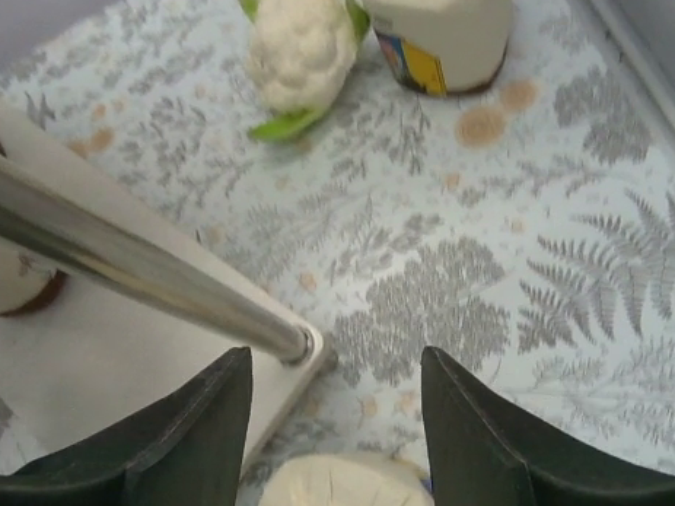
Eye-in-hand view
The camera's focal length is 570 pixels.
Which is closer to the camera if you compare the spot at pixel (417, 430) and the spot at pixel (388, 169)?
spot at pixel (417, 430)
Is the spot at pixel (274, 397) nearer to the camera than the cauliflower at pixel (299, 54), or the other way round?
spot at pixel (274, 397)
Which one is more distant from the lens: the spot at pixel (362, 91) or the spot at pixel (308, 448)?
spot at pixel (362, 91)
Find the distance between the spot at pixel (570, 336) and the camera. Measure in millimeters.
403
